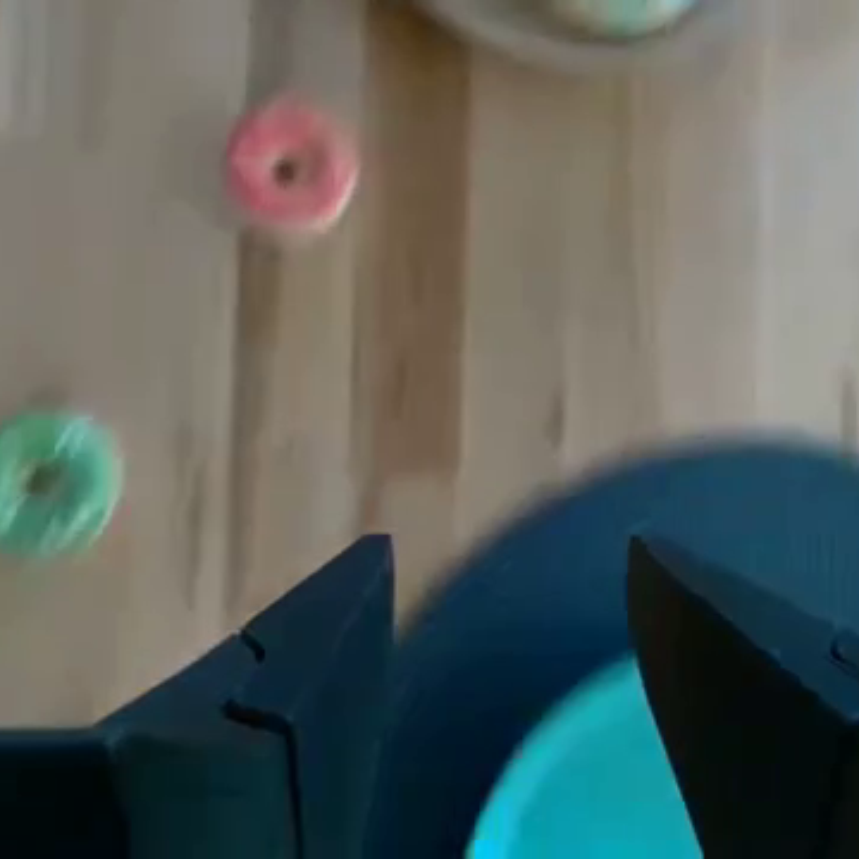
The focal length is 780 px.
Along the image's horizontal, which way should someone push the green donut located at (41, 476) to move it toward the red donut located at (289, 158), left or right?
right

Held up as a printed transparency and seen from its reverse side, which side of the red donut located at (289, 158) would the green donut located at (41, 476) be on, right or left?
right

